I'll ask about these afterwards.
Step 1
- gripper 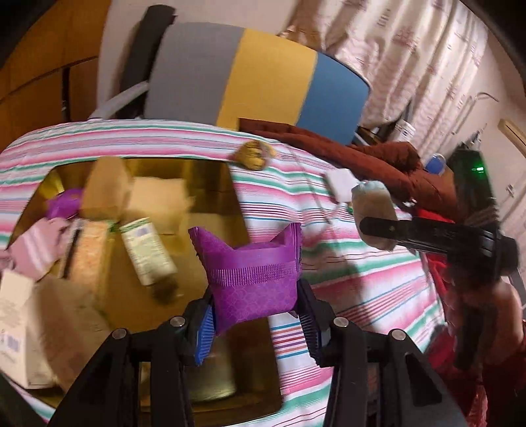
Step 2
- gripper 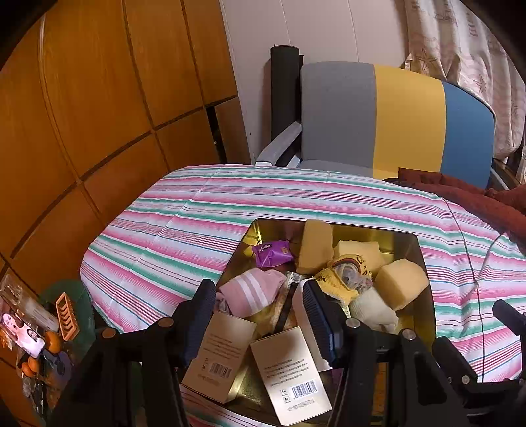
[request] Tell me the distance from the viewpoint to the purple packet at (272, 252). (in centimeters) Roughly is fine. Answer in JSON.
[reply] {"answer_cm": 30}
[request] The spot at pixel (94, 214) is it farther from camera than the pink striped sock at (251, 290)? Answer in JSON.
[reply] {"answer": true}
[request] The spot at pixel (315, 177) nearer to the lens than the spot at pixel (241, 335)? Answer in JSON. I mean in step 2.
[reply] {"answer": false}
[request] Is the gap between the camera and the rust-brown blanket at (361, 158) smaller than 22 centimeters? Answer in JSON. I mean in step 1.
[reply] {"answer": false}
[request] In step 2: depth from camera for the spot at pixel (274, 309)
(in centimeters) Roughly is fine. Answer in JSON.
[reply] {"answer_cm": 24}
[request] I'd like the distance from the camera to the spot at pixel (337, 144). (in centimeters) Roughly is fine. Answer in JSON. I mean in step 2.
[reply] {"answer_cm": 87}
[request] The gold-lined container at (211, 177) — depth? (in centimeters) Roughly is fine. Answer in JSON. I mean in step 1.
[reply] {"answer_cm": 26}
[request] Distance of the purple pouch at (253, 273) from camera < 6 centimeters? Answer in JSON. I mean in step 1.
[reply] {"answer": false}
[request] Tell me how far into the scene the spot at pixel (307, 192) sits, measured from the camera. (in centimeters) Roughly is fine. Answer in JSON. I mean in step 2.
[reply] {"answer_cm": 44}
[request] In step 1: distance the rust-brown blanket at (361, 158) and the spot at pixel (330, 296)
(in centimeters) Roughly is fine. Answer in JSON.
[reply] {"answer_cm": 39}
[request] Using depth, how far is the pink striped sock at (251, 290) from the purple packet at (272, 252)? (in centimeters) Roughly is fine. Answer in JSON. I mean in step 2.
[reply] {"answer_cm": 7}
